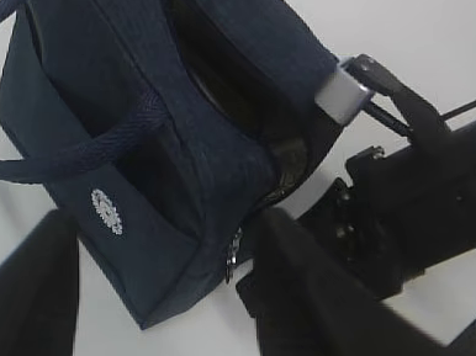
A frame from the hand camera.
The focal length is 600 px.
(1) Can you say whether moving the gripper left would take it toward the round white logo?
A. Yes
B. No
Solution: A
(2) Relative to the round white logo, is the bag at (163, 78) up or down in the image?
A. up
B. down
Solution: A
